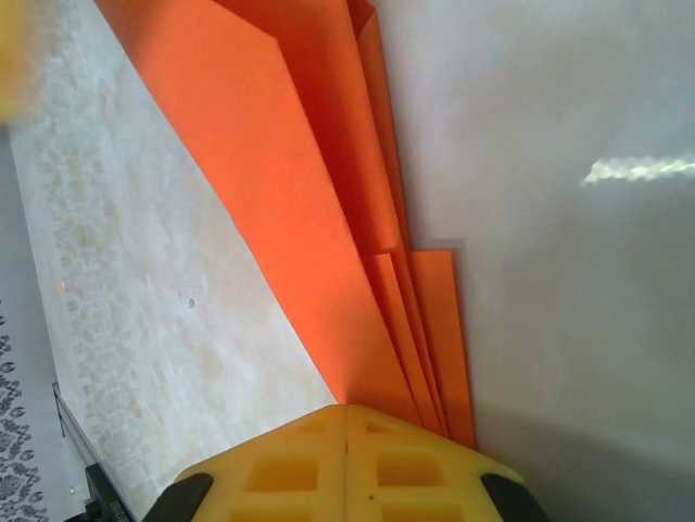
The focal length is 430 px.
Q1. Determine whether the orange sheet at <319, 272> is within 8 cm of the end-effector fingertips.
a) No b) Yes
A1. b

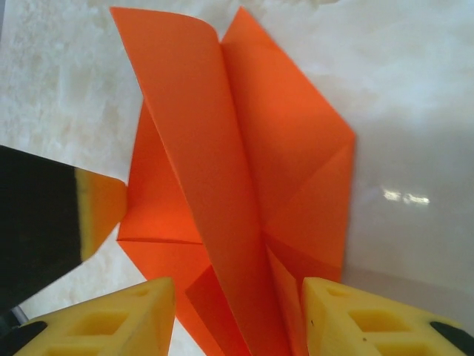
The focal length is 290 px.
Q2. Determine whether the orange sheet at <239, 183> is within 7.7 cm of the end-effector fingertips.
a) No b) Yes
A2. b

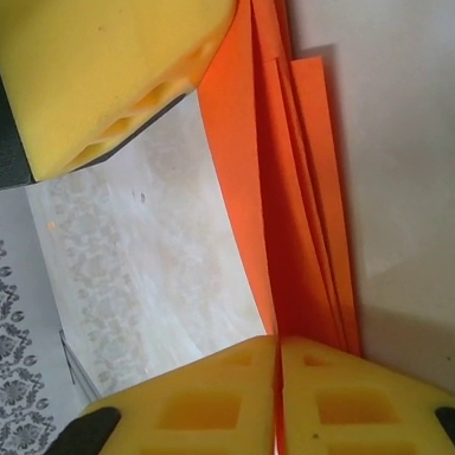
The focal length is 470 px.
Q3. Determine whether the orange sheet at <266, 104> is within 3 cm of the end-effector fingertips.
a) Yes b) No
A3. b

